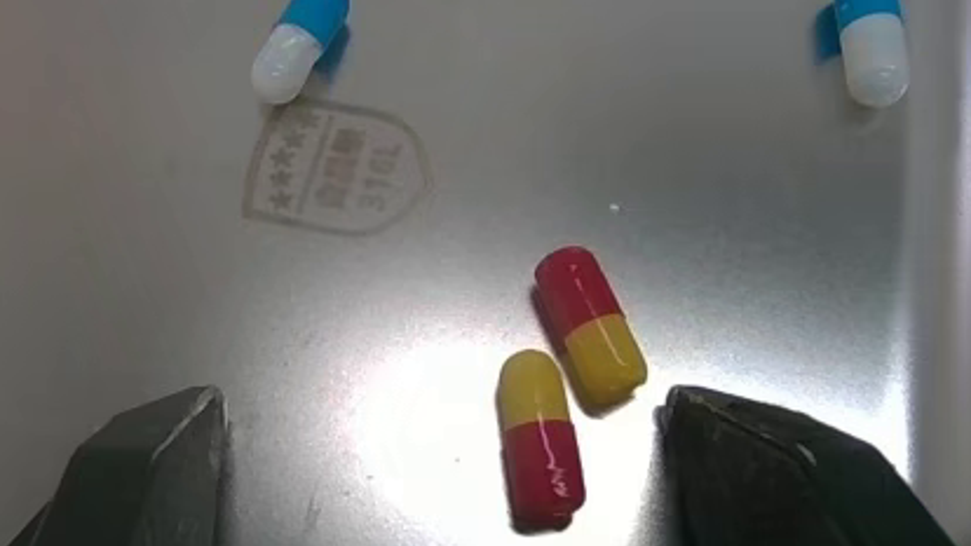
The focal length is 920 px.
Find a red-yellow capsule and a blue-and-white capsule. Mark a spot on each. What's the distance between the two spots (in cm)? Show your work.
Red-yellow capsule: at (540, 451), depth ~ 9.8 cm
Blue-and-white capsule: at (868, 12), depth ~ 11.6 cm
Gap across the image ~ 7.0 cm
Depth gap = 11.6 - 9.8 = 1.8 cm
Total distance = sqrt(gap across the image**2 + depth gap**2) = sqrt(7.0**2 + 1.8**2) = 7.2 cm
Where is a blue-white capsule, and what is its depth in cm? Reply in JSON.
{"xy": [315, 12], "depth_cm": 12.1}
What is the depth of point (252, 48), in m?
0.132
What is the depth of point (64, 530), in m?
0.072
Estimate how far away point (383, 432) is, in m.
0.107
